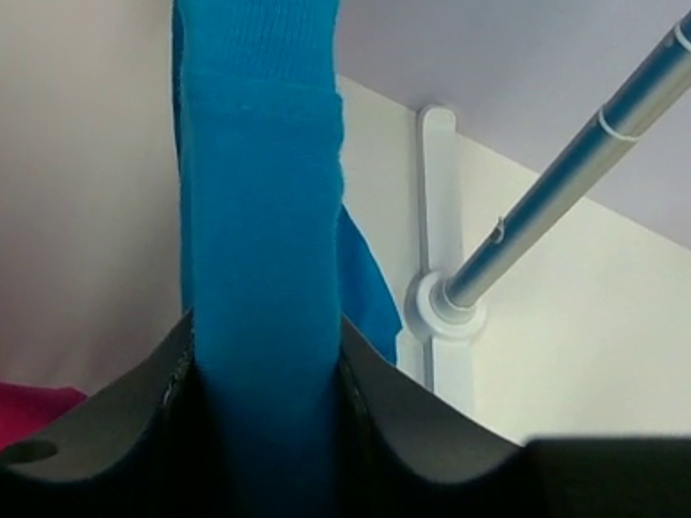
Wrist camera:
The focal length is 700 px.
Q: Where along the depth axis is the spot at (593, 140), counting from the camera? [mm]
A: 345 millimetres
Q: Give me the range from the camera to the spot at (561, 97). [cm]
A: 56.6 centimetres
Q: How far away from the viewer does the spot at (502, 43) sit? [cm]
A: 54.3 centimetres
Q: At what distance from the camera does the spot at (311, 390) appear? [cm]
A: 11.0 centimetres
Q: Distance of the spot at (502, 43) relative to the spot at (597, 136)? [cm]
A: 22.8 centimetres
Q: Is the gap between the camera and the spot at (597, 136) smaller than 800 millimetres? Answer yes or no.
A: Yes
